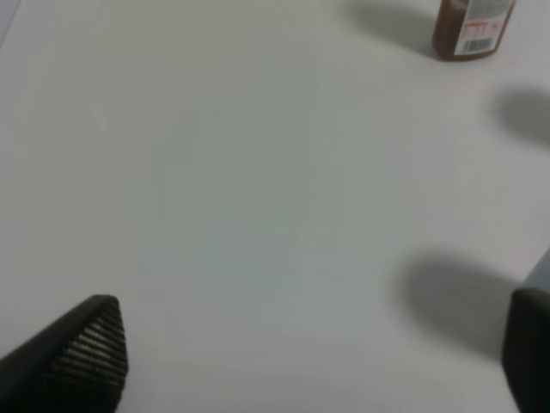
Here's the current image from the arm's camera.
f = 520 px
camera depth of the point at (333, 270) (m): 0.35
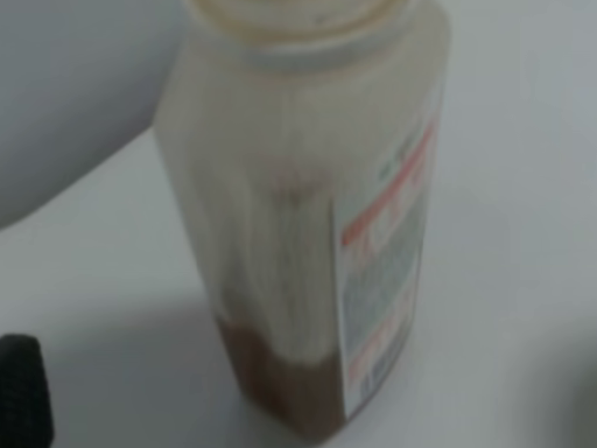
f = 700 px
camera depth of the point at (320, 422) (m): 0.16
